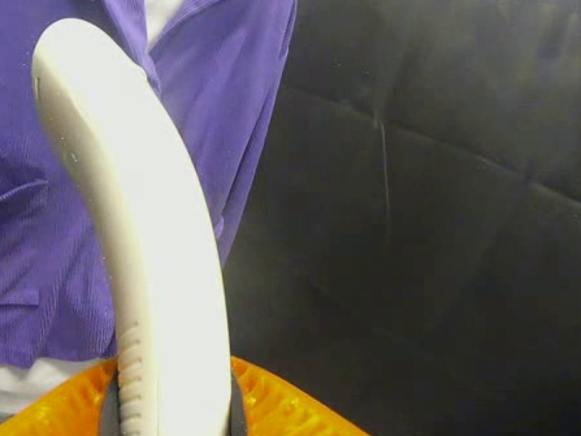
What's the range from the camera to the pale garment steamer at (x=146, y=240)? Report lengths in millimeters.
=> 109 mm
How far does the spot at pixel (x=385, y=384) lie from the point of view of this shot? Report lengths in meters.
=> 0.685 m
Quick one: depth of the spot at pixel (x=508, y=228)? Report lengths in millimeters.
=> 625 mm
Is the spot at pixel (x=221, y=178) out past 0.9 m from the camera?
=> no
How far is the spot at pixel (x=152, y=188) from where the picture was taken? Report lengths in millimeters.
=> 114 mm
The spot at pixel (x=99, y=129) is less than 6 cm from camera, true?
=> no
